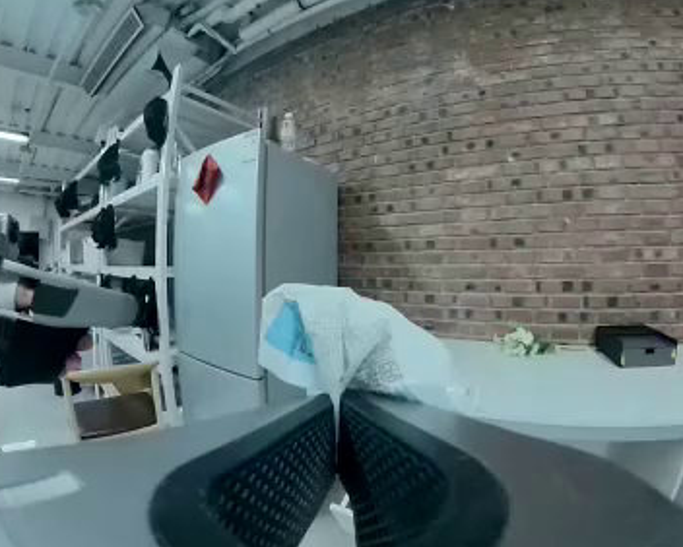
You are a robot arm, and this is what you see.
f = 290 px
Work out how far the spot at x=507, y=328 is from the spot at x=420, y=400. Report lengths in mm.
1205
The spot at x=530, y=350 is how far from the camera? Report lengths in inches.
35.3
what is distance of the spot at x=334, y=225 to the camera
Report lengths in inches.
53.9
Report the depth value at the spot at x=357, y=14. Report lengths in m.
1.334
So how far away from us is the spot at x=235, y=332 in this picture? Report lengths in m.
0.985
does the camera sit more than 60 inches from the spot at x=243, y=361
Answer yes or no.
No
